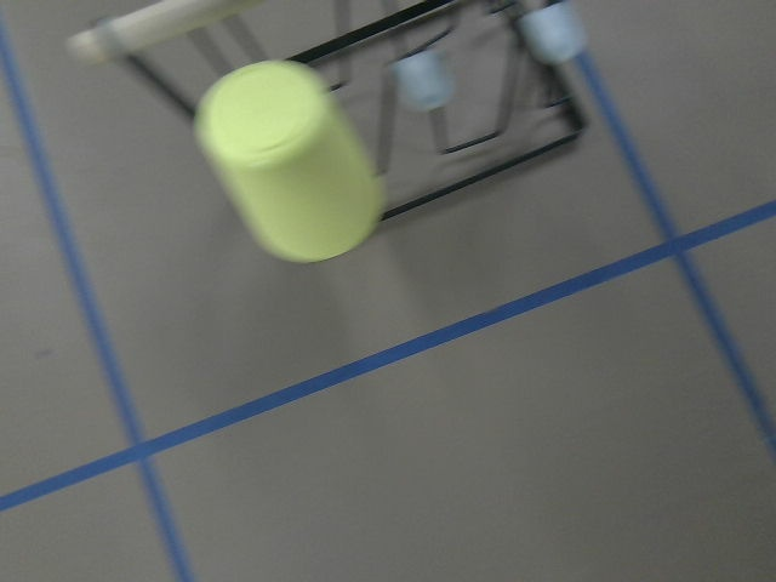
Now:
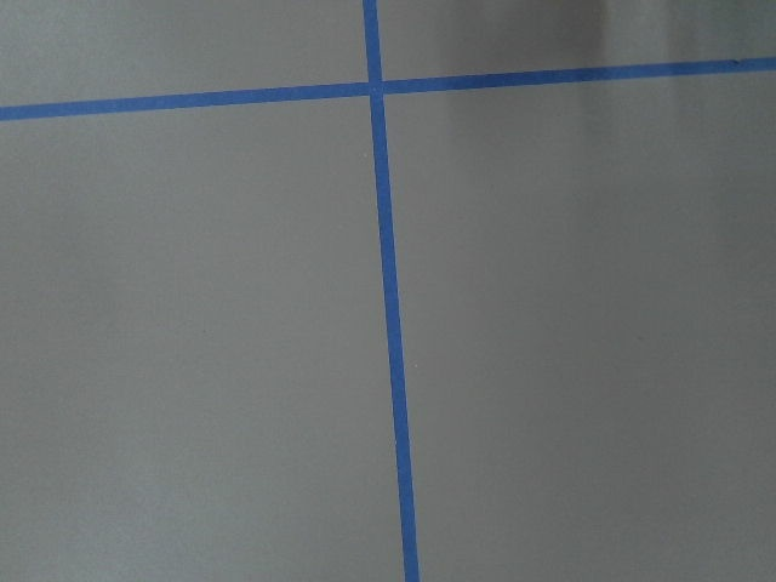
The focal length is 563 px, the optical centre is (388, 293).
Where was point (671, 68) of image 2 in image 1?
[422, 342]
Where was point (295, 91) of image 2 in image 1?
[65, 477]
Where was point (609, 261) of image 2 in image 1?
[417, 564]
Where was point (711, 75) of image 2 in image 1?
[466, 336]
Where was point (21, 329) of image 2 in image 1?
out of view
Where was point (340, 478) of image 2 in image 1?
out of view
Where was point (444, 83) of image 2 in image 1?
[203, 426]
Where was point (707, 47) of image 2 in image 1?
[454, 308]
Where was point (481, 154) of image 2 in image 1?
[258, 488]
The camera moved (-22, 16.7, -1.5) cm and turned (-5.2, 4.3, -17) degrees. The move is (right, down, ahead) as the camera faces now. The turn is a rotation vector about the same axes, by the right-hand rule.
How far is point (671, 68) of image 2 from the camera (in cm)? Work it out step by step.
In image 1: (422, 342)
Lens distortion: small
Corrected for the turn = (422, 342) rotated by (5.2, -4.3, 17) degrees = (372, 293)
Parallax in x = 372 - 671 = -299 px
Pixels from centre = 372 - 388 = -16 px
Depth = (focal length * move right - pixels from centre * move ahead) / parallax = (563 * (-22) - (-16) * (-1.5)) / (-299) = (-12386 - 24) / (-299) = -12410 / (-299) = 41.5 cm
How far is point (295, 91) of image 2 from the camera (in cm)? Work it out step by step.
In image 1: (65, 477)
Lens distortion: small
Corrected for the turn = (65, 477) rotated by (5.2, -4.3, 17) degrees = (-21, 319)
Parallax in x = -21 - 295 = -316 px
Pixels from centre = -21 - 388 = -409 px
Depth = (focal length * move right - pixels from centre * move ahead) / parallax = (563 * (-22) - (-409) * (-1.5)) / (-316) = (-12386 - 613.5) / (-316) = -12999.5 / (-316) = 41.1 cm
